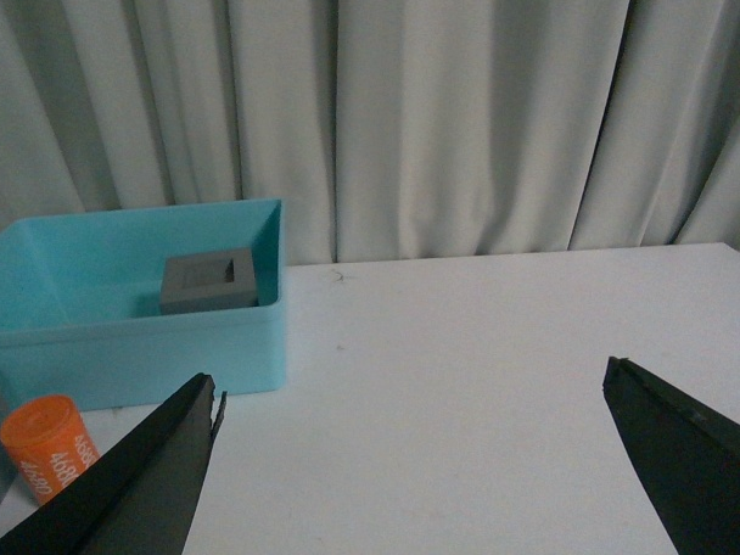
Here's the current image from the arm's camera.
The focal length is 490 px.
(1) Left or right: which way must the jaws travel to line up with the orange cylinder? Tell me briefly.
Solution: The orange cylinder? left.
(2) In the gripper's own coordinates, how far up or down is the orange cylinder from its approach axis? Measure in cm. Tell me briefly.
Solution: About 18.9 cm down.
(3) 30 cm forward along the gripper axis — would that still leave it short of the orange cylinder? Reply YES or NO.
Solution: NO
